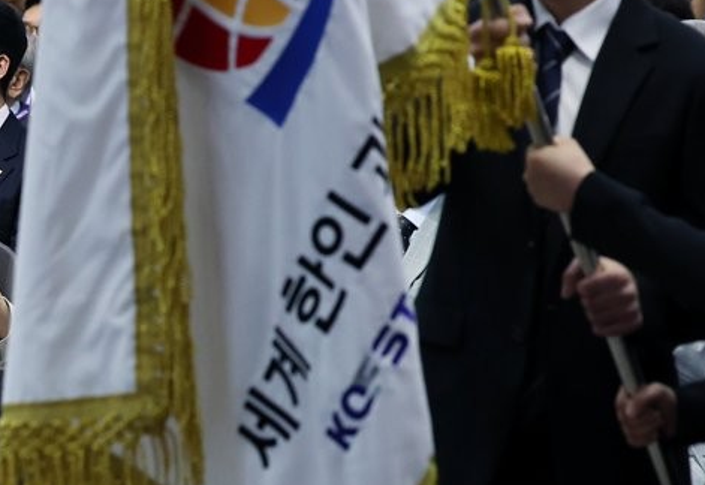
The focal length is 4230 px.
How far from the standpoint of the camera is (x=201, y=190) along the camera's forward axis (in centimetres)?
485

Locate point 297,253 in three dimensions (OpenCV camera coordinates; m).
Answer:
(-0.06, 0.01, 4.75)

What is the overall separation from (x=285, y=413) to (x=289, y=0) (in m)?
0.47

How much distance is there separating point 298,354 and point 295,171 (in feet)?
0.68

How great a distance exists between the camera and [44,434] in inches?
180

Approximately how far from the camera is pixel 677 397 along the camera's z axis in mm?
4915

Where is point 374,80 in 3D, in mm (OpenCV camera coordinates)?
(26, -185, 4812)

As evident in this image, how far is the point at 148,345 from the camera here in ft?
14.9

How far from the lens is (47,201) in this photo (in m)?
4.63

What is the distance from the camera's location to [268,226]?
4770 millimetres

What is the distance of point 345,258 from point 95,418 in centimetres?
39

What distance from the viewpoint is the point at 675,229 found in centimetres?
463

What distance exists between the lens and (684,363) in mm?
7577

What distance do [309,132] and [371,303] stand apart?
206 mm

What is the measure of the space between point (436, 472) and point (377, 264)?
32 centimetres

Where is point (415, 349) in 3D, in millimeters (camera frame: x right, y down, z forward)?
(72, 122, 4829)

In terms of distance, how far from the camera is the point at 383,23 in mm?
5047

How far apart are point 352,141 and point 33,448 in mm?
523
